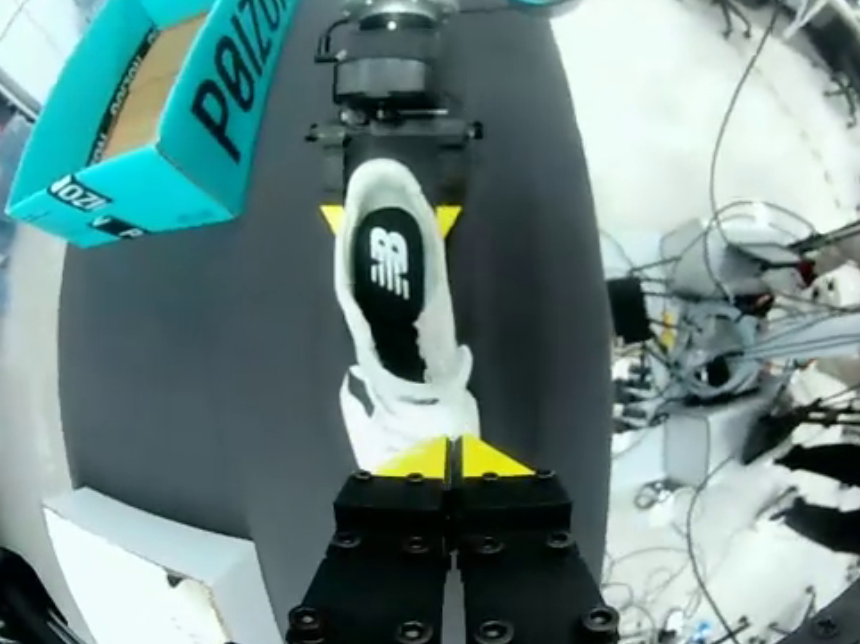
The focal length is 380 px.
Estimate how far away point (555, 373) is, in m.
0.344
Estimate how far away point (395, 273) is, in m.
0.306
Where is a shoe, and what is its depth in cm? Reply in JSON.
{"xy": [391, 288], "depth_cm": 30.5}
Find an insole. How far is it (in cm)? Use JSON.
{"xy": [388, 243], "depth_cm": 30.9}
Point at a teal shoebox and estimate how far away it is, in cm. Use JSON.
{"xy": [193, 79], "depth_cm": 21.8}
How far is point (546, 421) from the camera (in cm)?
33.5
